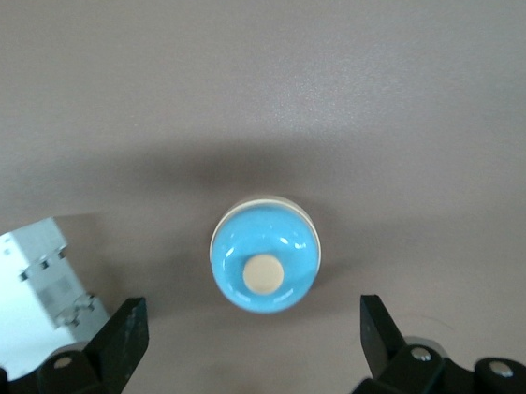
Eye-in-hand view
Query: find the forward offset of the white breaker at (22, 282) from the fingertips along the tool axis
Answer in cm. A rough figure will do. Return JSON.
Result: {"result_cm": 2}
Query: Left or right: where is the white breaker at (22, 282) relative to the jaws? Return JSON.
Result: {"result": "left"}
